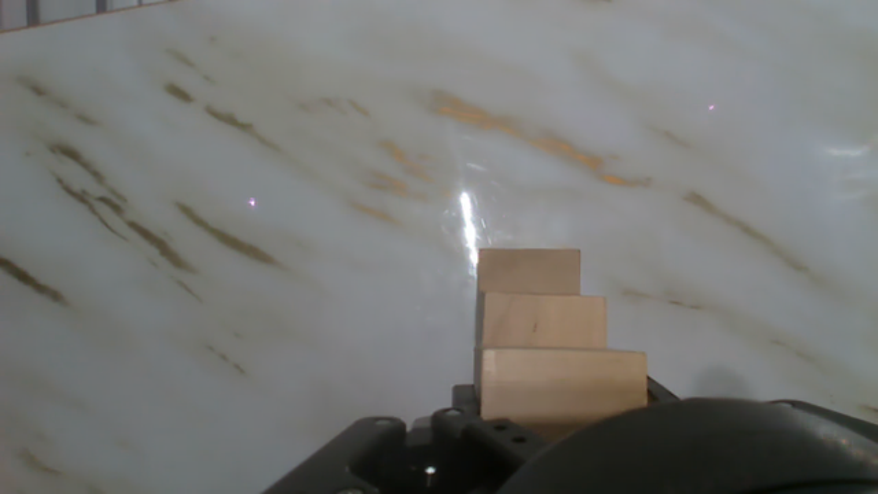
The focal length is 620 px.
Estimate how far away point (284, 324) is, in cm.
34.5
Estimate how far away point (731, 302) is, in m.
0.332
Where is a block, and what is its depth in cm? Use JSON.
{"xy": [535, 321], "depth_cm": 24.3}
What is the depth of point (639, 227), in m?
0.340
